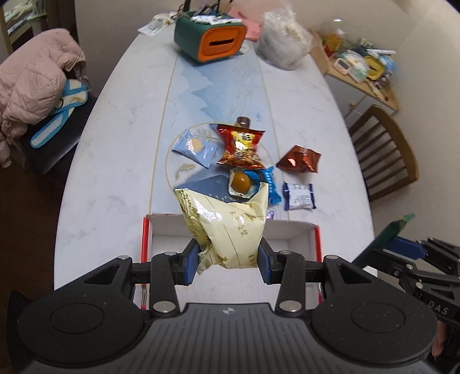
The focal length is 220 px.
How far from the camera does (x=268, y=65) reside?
0.70 m

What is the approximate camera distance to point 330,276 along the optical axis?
78mm

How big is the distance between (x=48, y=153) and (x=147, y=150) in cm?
59.7

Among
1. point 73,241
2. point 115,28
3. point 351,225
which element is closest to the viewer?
point 73,241

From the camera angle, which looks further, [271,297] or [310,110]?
[310,110]

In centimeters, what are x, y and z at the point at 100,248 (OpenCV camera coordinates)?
(-23.3, 10.3, 33.3)

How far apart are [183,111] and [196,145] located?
4.56 inches

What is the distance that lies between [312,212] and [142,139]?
0.43 meters

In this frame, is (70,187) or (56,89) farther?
(56,89)

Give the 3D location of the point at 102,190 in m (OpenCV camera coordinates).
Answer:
(-0.249, -0.002, 0.374)

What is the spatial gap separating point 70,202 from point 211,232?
376mm

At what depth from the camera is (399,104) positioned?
0.90 meters

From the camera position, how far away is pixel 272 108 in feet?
1.95

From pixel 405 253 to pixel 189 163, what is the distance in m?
0.42

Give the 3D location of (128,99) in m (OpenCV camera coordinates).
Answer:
(-0.255, -0.237, 0.474)

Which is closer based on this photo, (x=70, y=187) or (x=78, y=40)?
(x=70, y=187)

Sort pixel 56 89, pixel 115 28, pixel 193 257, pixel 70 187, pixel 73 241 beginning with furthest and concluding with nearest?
pixel 115 28
pixel 56 89
pixel 70 187
pixel 73 241
pixel 193 257

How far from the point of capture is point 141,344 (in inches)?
1.65

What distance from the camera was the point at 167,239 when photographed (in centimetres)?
37.4

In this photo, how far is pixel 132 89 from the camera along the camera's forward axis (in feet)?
1.60

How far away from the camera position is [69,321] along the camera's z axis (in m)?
0.04

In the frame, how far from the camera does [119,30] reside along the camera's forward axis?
792mm

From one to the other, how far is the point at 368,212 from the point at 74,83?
4.309 ft
